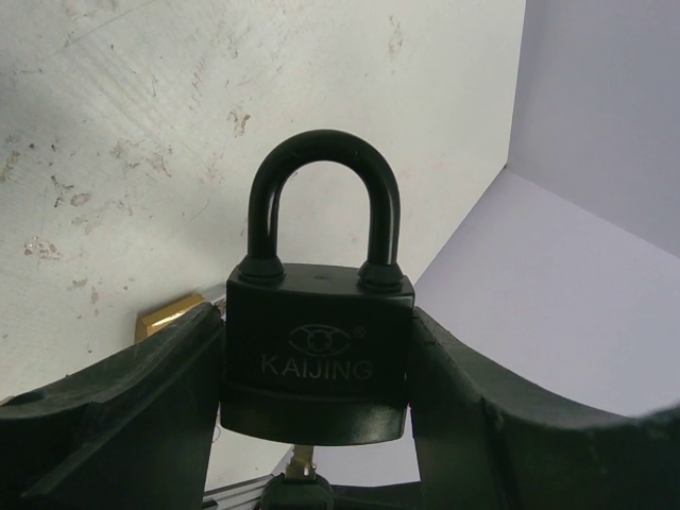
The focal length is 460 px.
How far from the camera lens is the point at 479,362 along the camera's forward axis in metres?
0.095

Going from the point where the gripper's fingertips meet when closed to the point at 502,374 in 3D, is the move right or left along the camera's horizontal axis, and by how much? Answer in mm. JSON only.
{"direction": "right", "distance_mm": 41}

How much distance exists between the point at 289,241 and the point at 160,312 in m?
0.135

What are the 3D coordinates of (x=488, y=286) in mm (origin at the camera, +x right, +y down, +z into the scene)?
(272, 58, 852)

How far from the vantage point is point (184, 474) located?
102mm

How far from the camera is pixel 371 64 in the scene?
1.189ft

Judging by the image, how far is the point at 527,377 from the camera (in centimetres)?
78.5

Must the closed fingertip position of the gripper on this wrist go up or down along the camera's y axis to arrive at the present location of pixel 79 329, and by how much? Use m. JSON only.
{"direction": "down", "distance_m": 0.028}

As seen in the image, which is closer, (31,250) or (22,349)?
(31,250)

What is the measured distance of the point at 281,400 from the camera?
0.124 m

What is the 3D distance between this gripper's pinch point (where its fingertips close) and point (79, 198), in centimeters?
15.6

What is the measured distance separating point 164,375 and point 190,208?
22.3cm

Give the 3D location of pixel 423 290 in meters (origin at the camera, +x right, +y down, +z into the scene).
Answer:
(0.157, 0.068, 0.876)

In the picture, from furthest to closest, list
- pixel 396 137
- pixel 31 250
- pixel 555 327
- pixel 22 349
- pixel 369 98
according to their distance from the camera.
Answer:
pixel 555 327 > pixel 396 137 > pixel 369 98 > pixel 22 349 > pixel 31 250

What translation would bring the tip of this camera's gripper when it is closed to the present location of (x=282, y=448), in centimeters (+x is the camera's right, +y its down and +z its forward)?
(-8.8, 30.4, 60.9)

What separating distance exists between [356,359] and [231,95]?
8.02 inches

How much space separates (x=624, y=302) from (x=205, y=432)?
849 mm

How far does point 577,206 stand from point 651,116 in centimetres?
29.8

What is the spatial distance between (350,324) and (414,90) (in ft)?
1.214

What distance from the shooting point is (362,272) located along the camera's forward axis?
0.129 metres

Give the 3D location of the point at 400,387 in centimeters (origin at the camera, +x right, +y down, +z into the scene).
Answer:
(1.7, 3.7, 12.8)

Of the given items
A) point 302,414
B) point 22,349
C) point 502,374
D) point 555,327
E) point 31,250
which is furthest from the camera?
point 555,327

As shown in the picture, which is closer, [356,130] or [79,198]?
[79,198]

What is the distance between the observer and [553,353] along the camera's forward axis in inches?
31.03

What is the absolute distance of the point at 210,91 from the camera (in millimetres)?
259

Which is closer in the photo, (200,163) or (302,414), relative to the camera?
(302,414)

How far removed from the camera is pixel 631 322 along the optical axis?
77.5cm
